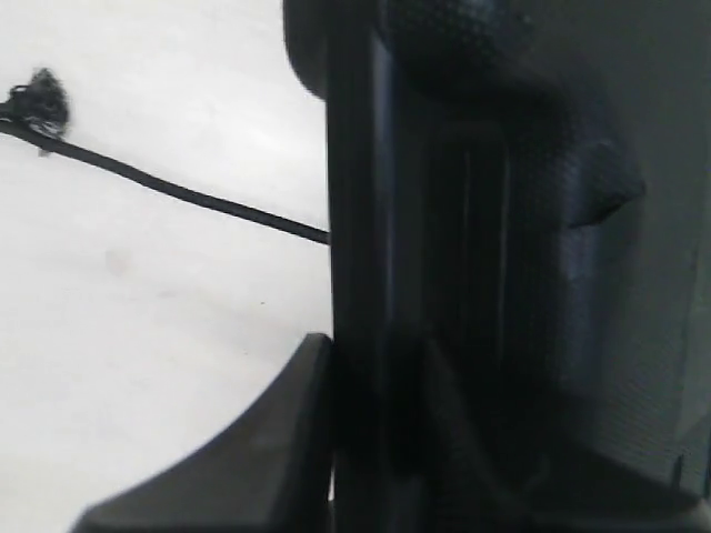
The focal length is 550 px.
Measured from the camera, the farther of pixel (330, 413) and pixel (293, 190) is pixel (293, 190).
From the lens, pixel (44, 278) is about thirty-three centimetres away.
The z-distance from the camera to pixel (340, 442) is seven centimetres.
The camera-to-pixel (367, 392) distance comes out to ten centimetres.
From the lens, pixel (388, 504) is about ten centimetres away.
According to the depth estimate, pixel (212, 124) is thirty-one centimetres from the camera.
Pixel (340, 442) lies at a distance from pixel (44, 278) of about thirty-one centimetres.
